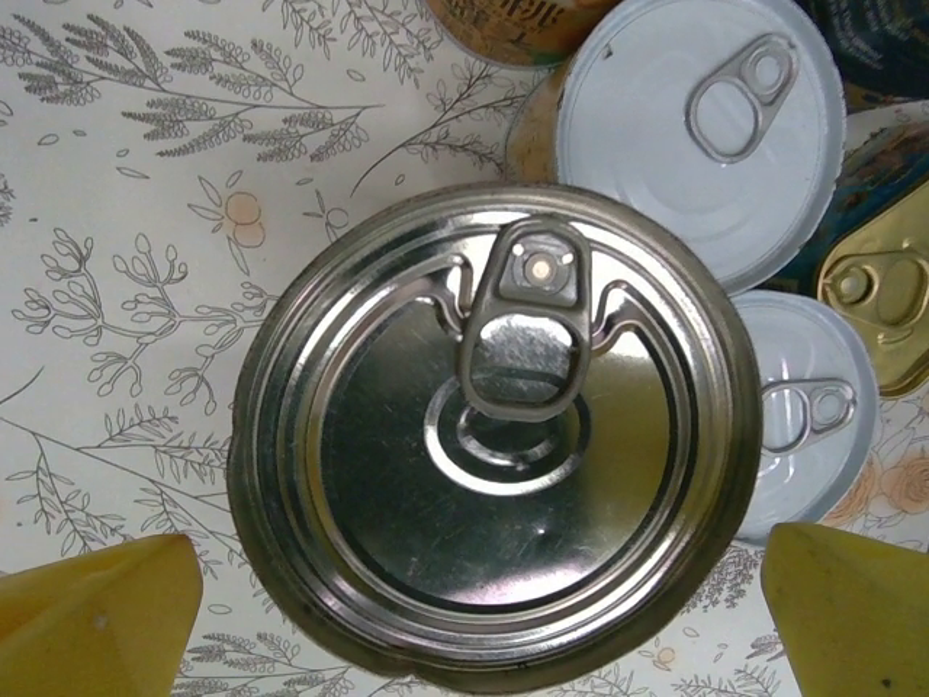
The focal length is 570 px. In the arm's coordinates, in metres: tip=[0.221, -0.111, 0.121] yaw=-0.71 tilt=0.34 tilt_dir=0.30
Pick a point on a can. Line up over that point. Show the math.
Can: at (501, 436)
Where the gripper would land: (480, 556)
Error right in the image ~ 0.004 m
Error up in the image ~ 0.020 m
Image right, in the arm's axes = (cos(yaw), sin(yaw)) = (cos(-0.71), sin(-0.71)) = (0.758, -0.652)
Image up, in the arm's axes = (-sin(yaw), cos(yaw)) = (0.652, 0.758)
Move = error right * image right + error up * image up = 0.004 * (0.758, -0.652) + 0.020 * (0.652, 0.758) = (0.016, 0.013) m
New position = tip + move = (0.221, -0.111) + (0.016, 0.013) = (0.237, -0.098) m
Distance to move = sqrt(0.016**2 + 0.013**2) = 0.021 m
Already lined up (within 0.02 m)? 0.021 >= 0.02, so no
